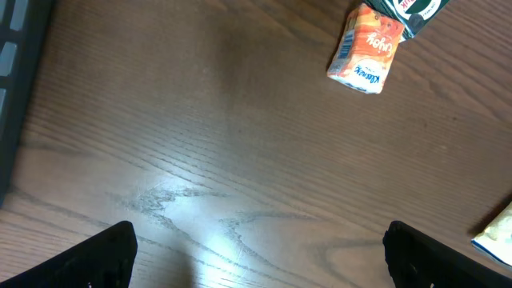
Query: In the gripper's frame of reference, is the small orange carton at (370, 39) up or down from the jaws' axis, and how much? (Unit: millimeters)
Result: Up: 54 mm.
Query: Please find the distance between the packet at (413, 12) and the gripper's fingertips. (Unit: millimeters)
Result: Approximately 276 mm.
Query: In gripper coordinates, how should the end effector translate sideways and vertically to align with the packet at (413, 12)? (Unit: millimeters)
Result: Right: 154 mm, up: 78 mm.
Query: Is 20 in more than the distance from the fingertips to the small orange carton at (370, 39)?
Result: Yep
